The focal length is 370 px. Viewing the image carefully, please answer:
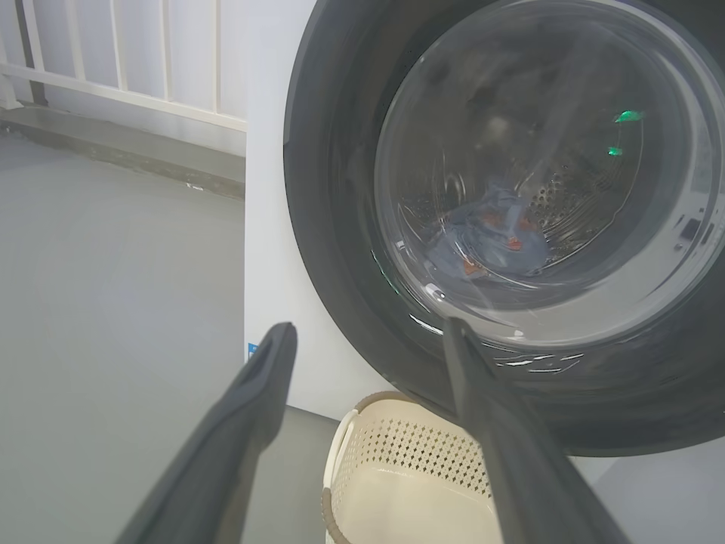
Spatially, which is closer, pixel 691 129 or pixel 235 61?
pixel 691 129

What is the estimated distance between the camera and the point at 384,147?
0.40 m

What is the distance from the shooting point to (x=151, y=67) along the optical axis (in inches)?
45.44

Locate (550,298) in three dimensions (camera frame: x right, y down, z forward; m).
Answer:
(0.233, 0.032, 0.438)

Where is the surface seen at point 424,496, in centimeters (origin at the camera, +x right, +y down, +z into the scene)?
(9.6, 34.8, 54.1)

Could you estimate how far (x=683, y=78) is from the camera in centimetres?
30.7

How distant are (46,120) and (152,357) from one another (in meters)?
1.16

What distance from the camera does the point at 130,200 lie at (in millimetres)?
1155

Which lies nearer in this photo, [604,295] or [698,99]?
[698,99]

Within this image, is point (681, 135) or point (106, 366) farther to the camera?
point (106, 366)

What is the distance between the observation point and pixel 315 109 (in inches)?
13.92

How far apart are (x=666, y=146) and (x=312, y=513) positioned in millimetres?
604

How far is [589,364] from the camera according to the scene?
413 mm

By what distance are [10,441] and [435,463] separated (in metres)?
0.61

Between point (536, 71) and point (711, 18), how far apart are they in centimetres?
13.0

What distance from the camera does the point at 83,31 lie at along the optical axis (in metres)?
1.14

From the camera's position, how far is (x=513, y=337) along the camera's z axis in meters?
0.47
